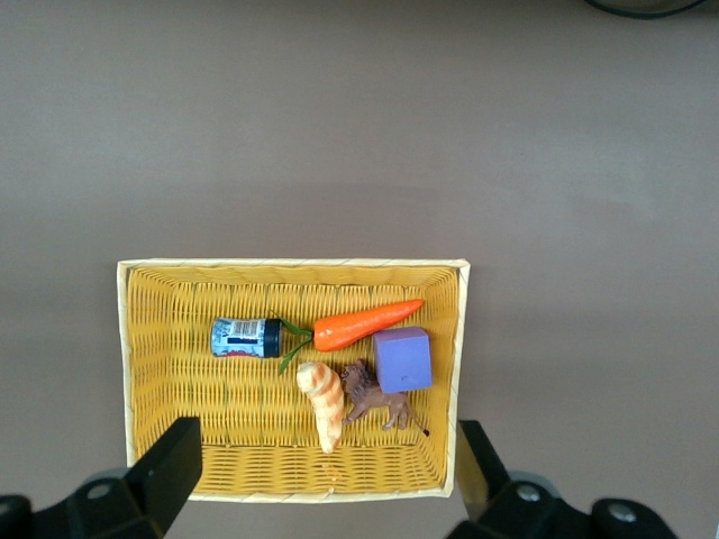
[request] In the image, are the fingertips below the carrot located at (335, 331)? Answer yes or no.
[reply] Yes
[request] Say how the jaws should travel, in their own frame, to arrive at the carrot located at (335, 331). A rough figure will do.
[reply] Left: 0.02 m, then down: 0.05 m, then forward: 0.35 m
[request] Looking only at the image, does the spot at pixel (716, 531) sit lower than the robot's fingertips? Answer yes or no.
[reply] Yes
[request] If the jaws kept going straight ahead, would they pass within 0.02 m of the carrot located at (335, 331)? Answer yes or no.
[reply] No
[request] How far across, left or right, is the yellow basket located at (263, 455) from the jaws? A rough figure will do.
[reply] Left: 0.11 m
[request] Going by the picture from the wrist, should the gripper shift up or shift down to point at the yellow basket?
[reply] Down
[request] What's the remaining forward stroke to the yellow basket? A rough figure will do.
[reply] 0.37 m
